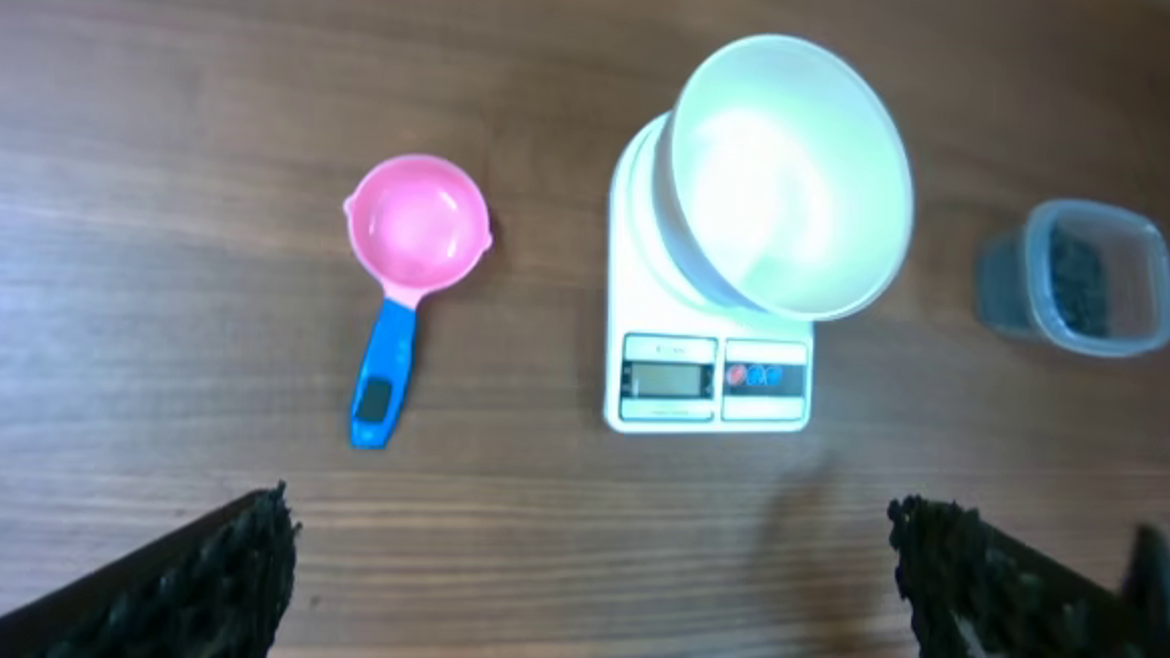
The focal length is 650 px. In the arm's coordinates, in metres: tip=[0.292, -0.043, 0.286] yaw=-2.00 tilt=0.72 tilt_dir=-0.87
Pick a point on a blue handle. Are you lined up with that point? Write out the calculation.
Blue handle: pixel (388, 360)
Where the gripper would land, going straight down: (420, 443)
Gap right in the image ≈ -0.022 m
Gap up in the image ≈ 0.045 m
Image right, in the arm's axes = (cos(yaw), sin(yaw)) = (cos(-2.00), sin(-2.00)) = (-0.416, -0.909)
Image up, in the arm's axes = (-sin(yaw), cos(yaw)) = (0.909, -0.416)
Move = gap right × image right + gap up × image up = -0.022 × (-0.416, -0.909) + 0.045 × (0.909, -0.416) = (0.050, 0.001) m
Goal = tip + move = (0.292, -0.043) + (0.050, 0.001) = (0.342, -0.042) m
Distance to move = √(0.050² + 0.001²) = 0.050 m
Lined up (within 0.02 m)? 0.050 ≥ 0.02, so no
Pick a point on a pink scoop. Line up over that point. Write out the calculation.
Pink scoop: pixel (414, 205)
Where the gripper would land, going straight down: (420, 443)
Gap right in the image ≈ -0.013 m
Gap up in the image ≈ 0.137 m
Image right, in the arm's axes = (cos(yaw), sin(yaw)) = (cos(-2.00), sin(-2.00)) = (-0.416, -0.909)
Image up, in the arm's axes = (-sin(yaw), cos(yaw)) = (0.909, -0.416)
Move = gap right × image right + gap up × image up = -0.013 × (-0.416, -0.909) + 0.137 × (0.909, -0.416) = (0.130, -0.045) m
Goal = tip + move = (0.292, -0.043) + (0.130, -0.045) = (0.422, -0.088) m
Distance to move = √(0.130² + (-0.045)²) = 0.138 m
Lined up to begin with (within 0.02 m)? 0.138 ≥ 0.02, so no
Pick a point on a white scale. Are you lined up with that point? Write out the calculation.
White scale: pixel (709, 366)
Where the gripper would land, going straight down: (420, 443)
Gap right in the image ≈ 0.178 m
Gap up in the image ≈ 0.051 m
Image right, in the arm's axes = (cos(yaw), sin(yaw)) = (cos(-2.00), sin(-2.00)) = (-0.416, -0.909)
Image up, in the arm's axes = (-sin(yaw), cos(yaw)) = (0.909, -0.416)
Move = gap right × image right + gap up × image up = 0.178 × (-0.416, -0.909) + 0.051 × (0.909, -0.416) = (-0.028, -0.183) m
Goal = tip + move = (0.292, -0.043) + (-0.028, -0.183) = (0.264, -0.226) m
Distance to move = √((-0.028)² + (-0.183)²) = 0.185 m
Lined up (within 0.02 m)? 0.185 ≥ 0.02, so no
